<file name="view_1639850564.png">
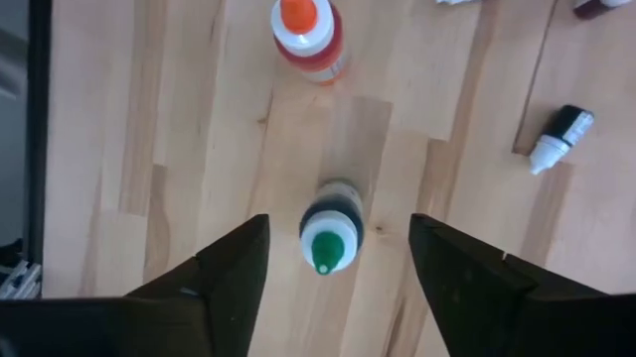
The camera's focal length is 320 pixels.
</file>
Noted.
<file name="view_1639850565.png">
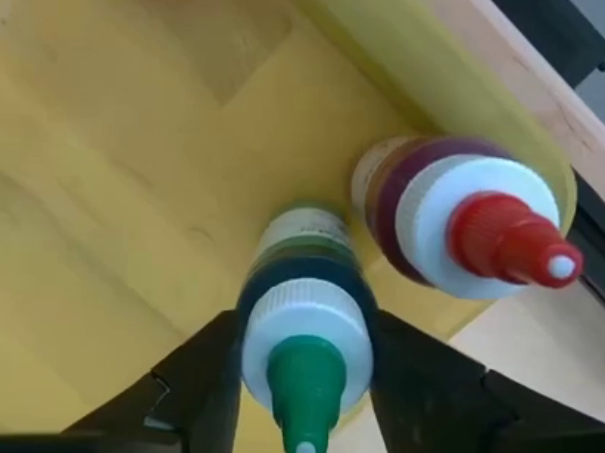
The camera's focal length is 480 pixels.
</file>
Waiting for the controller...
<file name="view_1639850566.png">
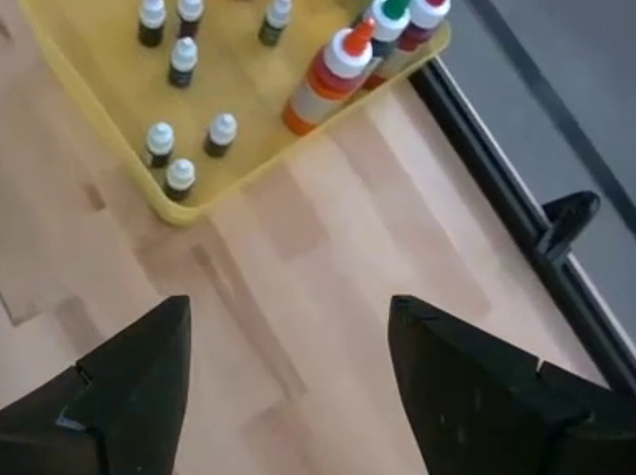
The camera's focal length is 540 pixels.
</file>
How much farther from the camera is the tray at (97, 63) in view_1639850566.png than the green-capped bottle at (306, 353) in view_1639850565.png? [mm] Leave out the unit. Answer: 305
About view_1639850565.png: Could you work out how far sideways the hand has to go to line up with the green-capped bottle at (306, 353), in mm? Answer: 3 to the left
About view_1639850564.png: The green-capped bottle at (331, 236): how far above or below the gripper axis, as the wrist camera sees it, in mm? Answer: 22 down
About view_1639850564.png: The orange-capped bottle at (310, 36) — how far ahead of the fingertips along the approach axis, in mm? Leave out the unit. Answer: 56
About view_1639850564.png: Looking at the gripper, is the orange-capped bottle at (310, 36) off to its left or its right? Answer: left
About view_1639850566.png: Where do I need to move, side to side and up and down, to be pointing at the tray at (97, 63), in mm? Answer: 123 to the left, 34 up
